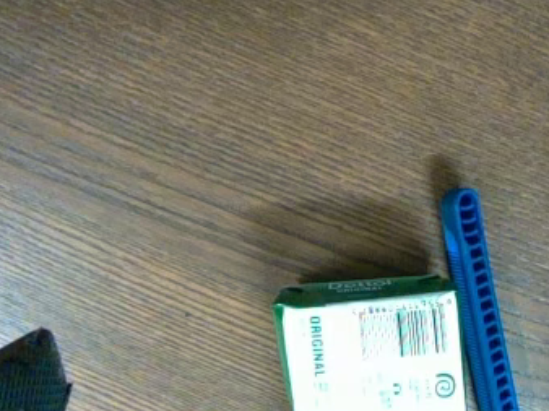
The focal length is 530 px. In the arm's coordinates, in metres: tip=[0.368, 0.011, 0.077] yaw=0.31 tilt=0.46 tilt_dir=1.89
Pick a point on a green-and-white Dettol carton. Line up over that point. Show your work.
Green-and-white Dettol carton: pixel (371, 348)
Spot straight below the gripper: (321, 267)
Offset right in the image ≈ 0.015 m
Offset up in the image ≈ -0.018 m
Image right, in the arm's axes = (cos(yaw), sin(yaw)) = (cos(0.31), sin(0.31)) = (0.952, 0.305)
Image up, in the arm's axes = (-sin(yaw), cos(yaw)) = (-0.305, 0.952)
Move = offset right * image right + offset up * image up = 0.015 * (0.952, 0.305) + (-0.018) * (-0.305, 0.952) = (0.020, -0.013) m
Goal = tip + move = (0.368, 0.011) + (0.020, -0.013) = (0.388, -0.002) m
Length of the move = sqrt(0.020^2 + (-0.013)^2) = 0.024 m
Lined up already (within 0.02 m)? 0.024 >= 0.02, so no
